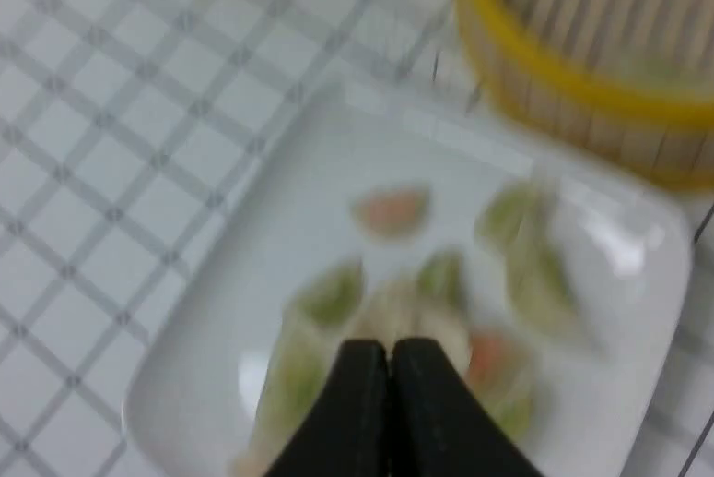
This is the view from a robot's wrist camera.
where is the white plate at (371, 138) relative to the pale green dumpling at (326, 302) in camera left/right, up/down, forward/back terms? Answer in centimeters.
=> right by 2.5 cm, up by 9.1 cm and forward by 4.2 cm
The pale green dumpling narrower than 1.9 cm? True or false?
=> false
